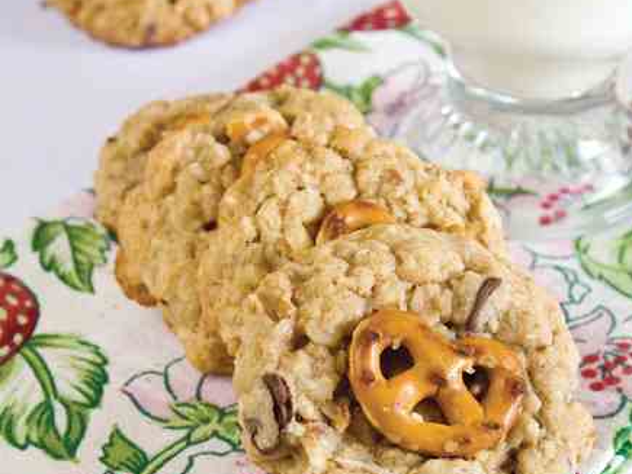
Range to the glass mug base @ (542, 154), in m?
Close to 0.532 m.
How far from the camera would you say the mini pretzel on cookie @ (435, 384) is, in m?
Roughly 0.383 m from the viewpoint.
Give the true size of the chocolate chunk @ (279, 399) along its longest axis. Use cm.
Estimated 1.1 cm.
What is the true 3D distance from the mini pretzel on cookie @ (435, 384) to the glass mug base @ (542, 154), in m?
Looks like 0.163 m.
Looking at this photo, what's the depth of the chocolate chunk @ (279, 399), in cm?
Around 38.0 cm.
